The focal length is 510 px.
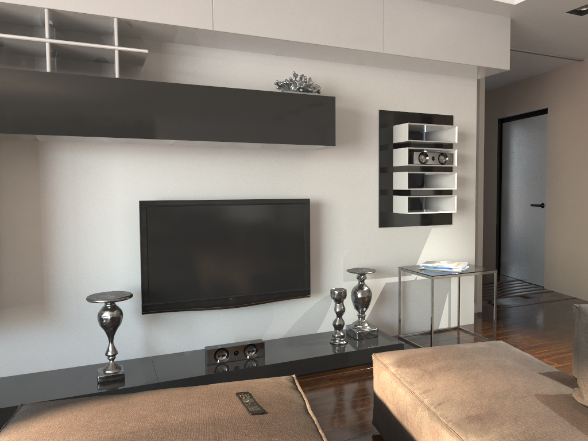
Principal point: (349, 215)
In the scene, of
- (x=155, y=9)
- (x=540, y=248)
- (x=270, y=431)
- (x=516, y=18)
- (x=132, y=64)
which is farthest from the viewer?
(x=540, y=248)

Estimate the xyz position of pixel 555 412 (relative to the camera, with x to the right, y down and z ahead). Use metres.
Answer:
(0.70, 0.66, 1.71)

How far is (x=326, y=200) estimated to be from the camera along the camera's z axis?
3717 mm

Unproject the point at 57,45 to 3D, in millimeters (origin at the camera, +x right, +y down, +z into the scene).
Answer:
(-1518, -885, 2624)

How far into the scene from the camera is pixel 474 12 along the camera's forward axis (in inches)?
148

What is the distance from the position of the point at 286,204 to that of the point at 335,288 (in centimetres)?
68

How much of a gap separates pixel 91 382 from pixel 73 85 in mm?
1611

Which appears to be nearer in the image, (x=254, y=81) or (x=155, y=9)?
(x=155, y=9)

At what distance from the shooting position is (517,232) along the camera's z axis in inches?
255

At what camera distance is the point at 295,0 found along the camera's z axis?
3.14 m

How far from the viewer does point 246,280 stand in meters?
3.34

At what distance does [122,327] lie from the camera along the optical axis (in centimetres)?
315

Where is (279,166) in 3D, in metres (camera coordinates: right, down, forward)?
(-0.49, -0.34, 3.54)

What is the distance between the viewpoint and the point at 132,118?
2.76 meters

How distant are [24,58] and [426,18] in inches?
99.8

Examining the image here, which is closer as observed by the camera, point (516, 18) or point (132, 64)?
point (132, 64)

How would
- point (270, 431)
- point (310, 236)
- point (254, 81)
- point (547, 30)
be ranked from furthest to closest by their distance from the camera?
1. point (547, 30)
2. point (310, 236)
3. point (254, 81)
4. point (270, 431)

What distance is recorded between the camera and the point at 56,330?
299cm

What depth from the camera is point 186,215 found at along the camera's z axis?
315cm

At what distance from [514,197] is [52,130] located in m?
5.36

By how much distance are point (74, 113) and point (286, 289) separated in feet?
5.46

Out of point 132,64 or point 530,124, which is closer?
point 132,64

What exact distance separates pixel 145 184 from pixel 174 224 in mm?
317
